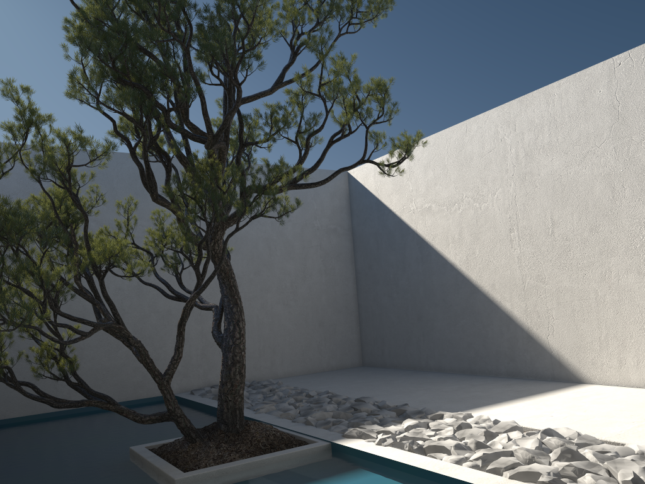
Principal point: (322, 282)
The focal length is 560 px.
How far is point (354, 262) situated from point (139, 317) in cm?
305

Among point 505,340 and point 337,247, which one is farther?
point 337,247

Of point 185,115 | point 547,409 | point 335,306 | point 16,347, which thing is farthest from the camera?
point 335,306

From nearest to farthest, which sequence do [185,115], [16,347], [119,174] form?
[185,115] < [16,347] < [119,174]

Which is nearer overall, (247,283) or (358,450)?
(358,450)

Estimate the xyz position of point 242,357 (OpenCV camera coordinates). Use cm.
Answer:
(-51, 48, 357)

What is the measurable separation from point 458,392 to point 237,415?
2304 millimetres

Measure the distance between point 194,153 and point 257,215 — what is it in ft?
1.74

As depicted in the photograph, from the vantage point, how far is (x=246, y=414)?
4686 mm

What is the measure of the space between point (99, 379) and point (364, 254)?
369cm

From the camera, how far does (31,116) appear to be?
120 inches

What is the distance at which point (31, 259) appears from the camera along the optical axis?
2223mm

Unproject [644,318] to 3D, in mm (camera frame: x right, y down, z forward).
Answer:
(2610, 293, 4523)

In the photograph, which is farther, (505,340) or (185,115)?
(505,340)

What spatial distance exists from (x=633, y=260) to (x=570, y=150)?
3.74 feet

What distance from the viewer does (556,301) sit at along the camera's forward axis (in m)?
5.19

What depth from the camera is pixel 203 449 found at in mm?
3403

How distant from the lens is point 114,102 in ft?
8.41

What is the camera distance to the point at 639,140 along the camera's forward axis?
450 centimetres

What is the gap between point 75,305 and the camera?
19.3 feet

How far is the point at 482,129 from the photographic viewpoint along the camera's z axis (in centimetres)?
585

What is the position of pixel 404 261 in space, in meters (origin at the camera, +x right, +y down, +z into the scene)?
(1.02, -0.27, 6.96)

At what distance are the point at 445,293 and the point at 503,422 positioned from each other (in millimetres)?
2990
